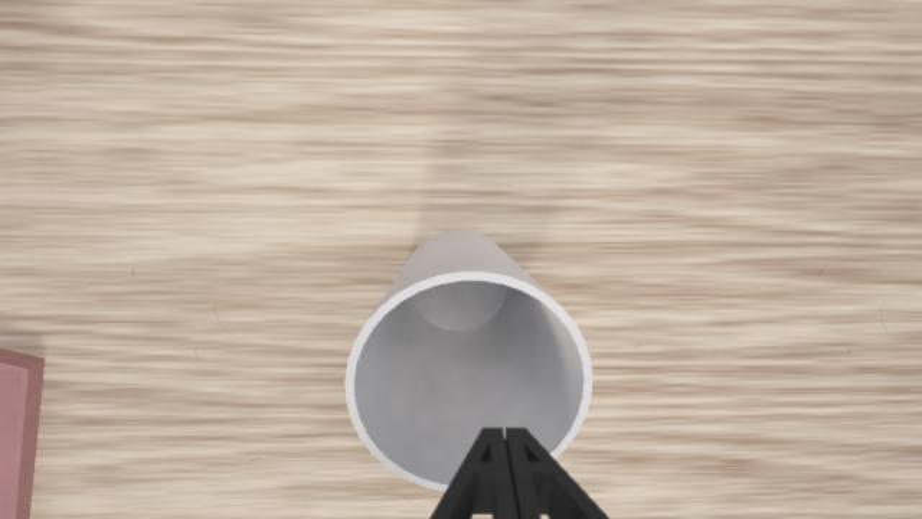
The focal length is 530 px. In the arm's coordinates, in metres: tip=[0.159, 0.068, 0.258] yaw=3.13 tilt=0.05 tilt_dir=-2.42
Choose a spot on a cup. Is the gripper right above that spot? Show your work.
Cup: pixel (464, 361)
Going straight down, the gripper lands at: (466, 244)
Offset right in the picture ≈ -0.002 m
Offset up in the picture ≈ -0.052 m
Picture right, in the arm's axes = (cos(yaw), sin(yaw)) = (cos(3.13), sin(3.13)) = (-1.000, 0.012)
Picture up, in the arm's axes = (-sin(yaw), cos(yaw)) = (-0.012, -1.000)
Move = offset right × picture right + offset up × picture up = -0.002 × (-1.000, 0.012) + (-0.052) × (-0.012, -1.000) = (0.003, 0.052) m
New position = tip + move = (0.159, 0.068) + (0.003, 0.052) = (0.162, 0.120) m
Distance to move = √(0.003² + 0.052²) = 0.052 m
Lined up (within 0.02 m)? 0.052 ≥ 0.02, so no
